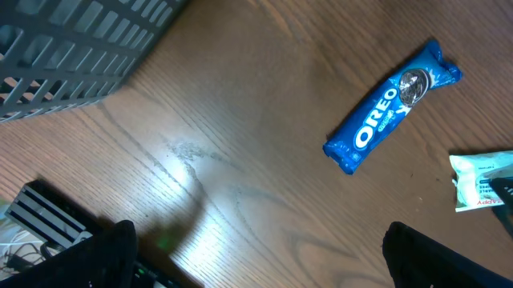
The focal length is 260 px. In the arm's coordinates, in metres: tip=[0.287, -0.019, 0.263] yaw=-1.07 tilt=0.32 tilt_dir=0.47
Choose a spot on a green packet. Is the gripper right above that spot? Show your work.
Green packet: pixel (482, 167)
Where the gripper would land: (255, 141)
Gap right in the image ≈ 0.312 m
Gap up in the image ≈ -0.030 m
Image right, in the arm's axes = (cos(yaw), sin(yaw)) = (cos(-1.07), sin(-1.07)) = (0.480, -0.877)
Image up, in the arm's axes = (-sin(yaw), cos(yaw)) = (0.877, 0.480)
Move = gap right × image right + gap up × image up = 0.312 × (0.480, -0.877) + (-0.030) × (0.877, 0.480) = (0.123, -0.288) m
Goal = tip + move = (0.287, -0.019) + (0.123, -0.288) = (0.410, -0.307) m
Length of the move = √(0.123² + (-0.288)²) = 0.313 m
Lined up (within 0.02 m)? 0.313 ≥ 0.02, so no
